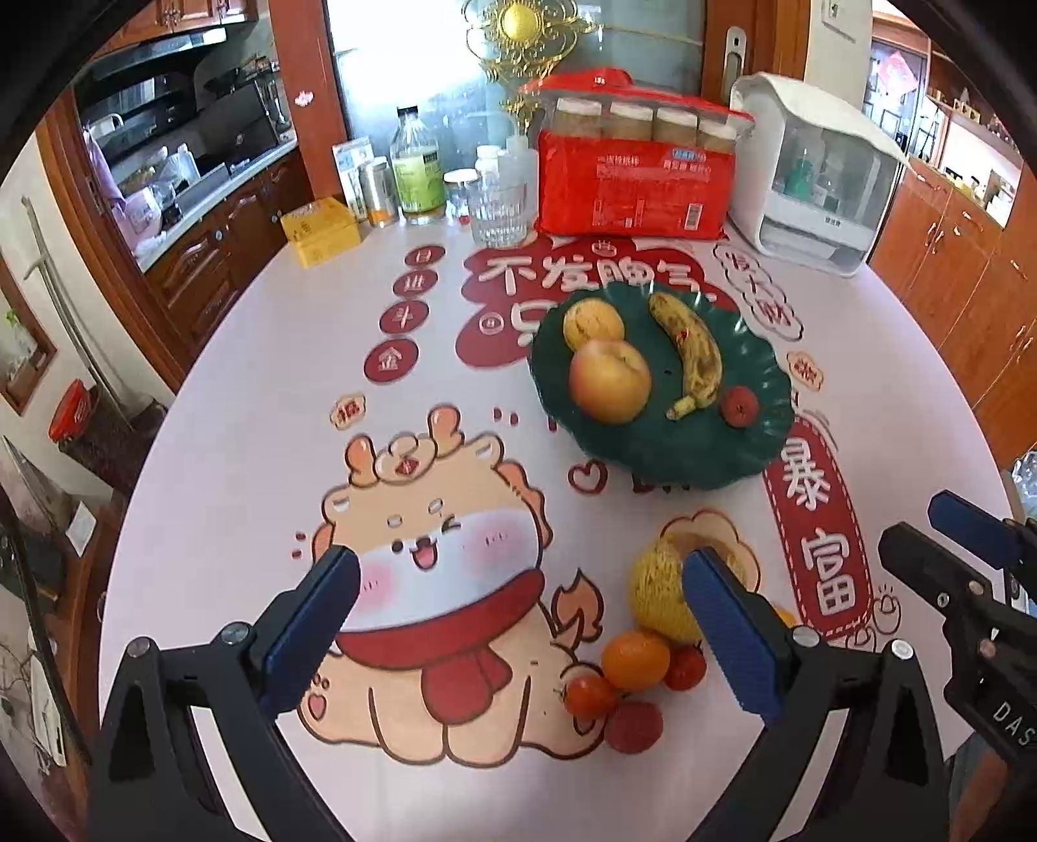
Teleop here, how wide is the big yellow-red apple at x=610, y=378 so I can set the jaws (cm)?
Around 6.0 cm across.
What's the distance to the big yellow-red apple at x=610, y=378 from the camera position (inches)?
About 10.5 in.
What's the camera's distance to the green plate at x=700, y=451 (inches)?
11.3 in.
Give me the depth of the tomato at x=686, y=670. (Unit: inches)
I'd say 7.3 in.
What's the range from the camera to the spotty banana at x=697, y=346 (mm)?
The spotty banana at x=697, y=346 sits about 309 mm away.
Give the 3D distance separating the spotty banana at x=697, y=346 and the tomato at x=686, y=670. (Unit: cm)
roughly 25.2 cm
